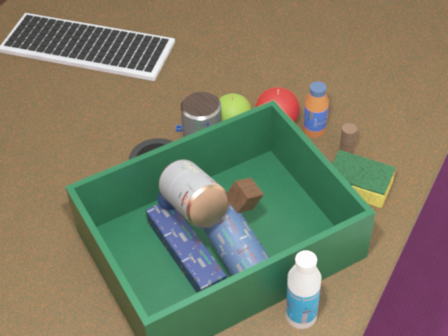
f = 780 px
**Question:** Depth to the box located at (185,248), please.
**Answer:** 1.28 metres

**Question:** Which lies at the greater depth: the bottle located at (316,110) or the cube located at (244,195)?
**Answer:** the bottle

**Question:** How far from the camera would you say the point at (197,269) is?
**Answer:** 1.25 metres

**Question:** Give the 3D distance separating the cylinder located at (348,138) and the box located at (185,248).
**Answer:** 0.37 metres

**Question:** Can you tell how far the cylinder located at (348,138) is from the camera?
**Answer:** 1.43 metres

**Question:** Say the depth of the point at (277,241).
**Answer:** 1.33 metres

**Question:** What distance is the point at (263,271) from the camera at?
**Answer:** 1.16 metres

